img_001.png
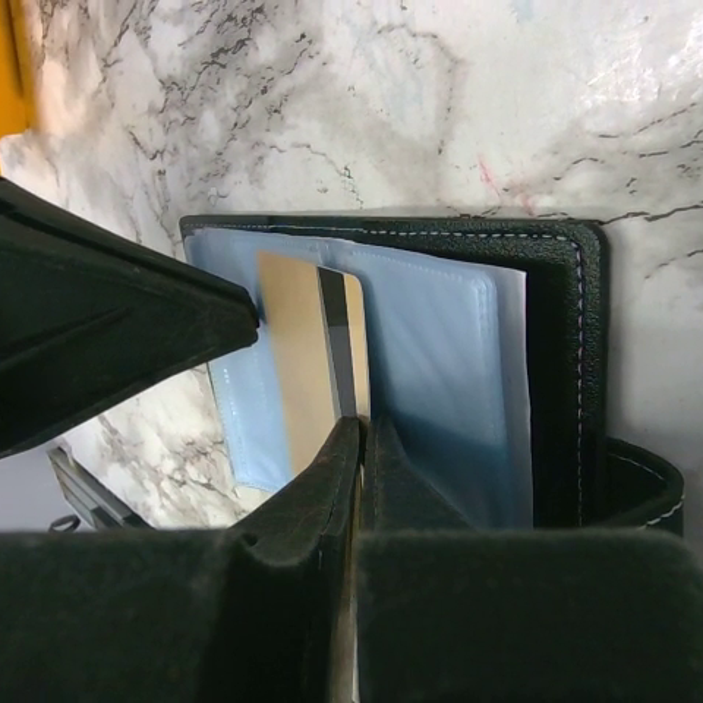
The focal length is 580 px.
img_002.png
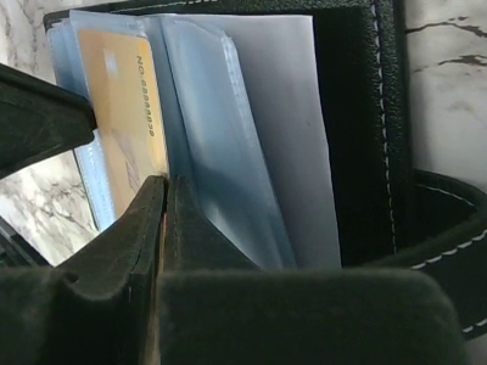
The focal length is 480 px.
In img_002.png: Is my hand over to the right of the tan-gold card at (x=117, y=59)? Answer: Yes
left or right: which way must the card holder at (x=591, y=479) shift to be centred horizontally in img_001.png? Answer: Left
